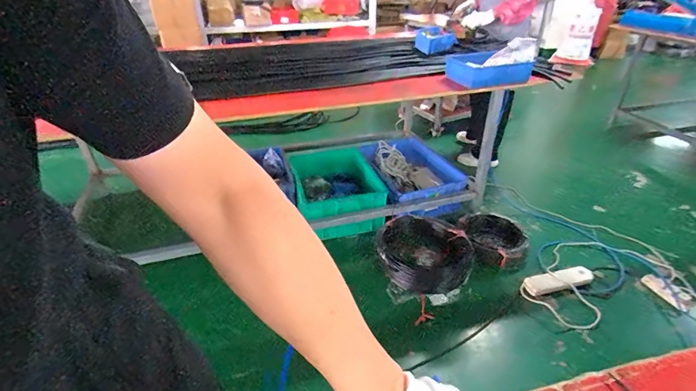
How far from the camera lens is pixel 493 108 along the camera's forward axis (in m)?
1.834

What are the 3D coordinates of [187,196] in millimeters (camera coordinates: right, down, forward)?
(-132, 1, 312)

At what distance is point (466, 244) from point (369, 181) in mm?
585

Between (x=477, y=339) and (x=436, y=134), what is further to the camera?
(x=436, y=134)

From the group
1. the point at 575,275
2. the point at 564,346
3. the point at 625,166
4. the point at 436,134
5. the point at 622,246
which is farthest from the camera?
the point at 436,134

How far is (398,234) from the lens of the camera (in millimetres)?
1773

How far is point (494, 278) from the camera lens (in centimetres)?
155.6

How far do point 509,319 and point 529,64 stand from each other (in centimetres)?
93.4

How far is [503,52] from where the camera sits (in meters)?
1.406

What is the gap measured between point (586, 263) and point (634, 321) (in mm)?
306

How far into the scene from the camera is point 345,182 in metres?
2.042

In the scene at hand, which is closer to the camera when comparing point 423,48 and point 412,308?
point 412,308

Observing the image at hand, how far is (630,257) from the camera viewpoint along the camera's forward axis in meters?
1.612

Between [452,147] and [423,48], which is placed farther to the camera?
[452,147]

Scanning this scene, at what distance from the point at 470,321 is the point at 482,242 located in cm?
37.6

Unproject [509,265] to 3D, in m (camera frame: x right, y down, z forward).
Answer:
(0.678, 0.294, 1.589)

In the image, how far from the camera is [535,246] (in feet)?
5.648

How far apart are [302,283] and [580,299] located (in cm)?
146.9

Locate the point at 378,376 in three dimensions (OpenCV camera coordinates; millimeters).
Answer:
(27, 158, 331)

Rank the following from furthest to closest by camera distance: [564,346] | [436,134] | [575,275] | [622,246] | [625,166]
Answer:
1. [436,134]
2. [625,166]
3. [622,246]
4. [575,275]
5. [564,346]

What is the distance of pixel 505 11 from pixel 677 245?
1406mm

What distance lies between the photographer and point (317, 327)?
33.4 centimetres

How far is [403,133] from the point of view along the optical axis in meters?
2.476
